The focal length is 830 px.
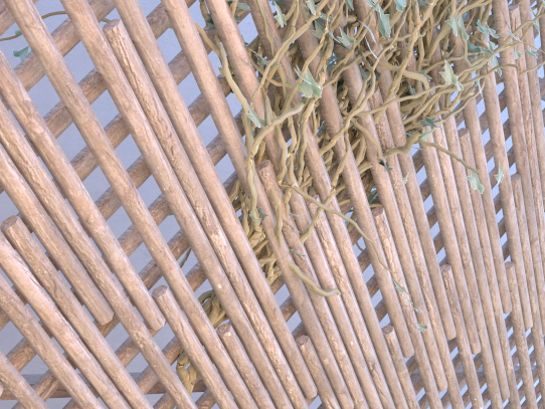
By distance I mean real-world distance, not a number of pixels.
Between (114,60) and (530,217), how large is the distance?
1.39 metres

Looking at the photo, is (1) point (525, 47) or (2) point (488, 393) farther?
(2) point (488, 393)

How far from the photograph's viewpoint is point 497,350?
2468mm

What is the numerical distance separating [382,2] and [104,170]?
0.71 m

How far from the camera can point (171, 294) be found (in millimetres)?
1586

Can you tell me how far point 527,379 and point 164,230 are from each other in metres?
1.42

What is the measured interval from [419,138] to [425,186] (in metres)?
0.23

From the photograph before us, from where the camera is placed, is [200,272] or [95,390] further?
[200,272]

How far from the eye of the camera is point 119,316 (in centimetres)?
151

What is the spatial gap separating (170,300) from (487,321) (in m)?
1.15

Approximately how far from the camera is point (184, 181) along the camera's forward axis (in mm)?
1582

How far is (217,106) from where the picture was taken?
161cm

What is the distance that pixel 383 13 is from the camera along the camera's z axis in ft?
5.97

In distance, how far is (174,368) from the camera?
336 cm

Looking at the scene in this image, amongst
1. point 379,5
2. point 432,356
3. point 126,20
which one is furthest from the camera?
point 432,356

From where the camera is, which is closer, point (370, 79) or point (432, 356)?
point (370, 79)

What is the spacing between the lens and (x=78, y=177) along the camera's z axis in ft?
4.69

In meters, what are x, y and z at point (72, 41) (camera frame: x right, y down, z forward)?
(-0.31, -0.23, 1.47)

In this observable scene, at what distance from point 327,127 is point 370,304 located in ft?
1.34

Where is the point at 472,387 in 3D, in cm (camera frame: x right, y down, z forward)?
(58, 50, 242)

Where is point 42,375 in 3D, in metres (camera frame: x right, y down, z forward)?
(-0.41, 0.28, 1.49)

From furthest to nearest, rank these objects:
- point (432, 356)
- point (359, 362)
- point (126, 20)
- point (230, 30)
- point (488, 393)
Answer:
point (488, 393)
point (432, 356)
point (359, 362)
point (230, 30)
point (126, 20)

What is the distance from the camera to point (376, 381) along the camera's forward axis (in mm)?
2085
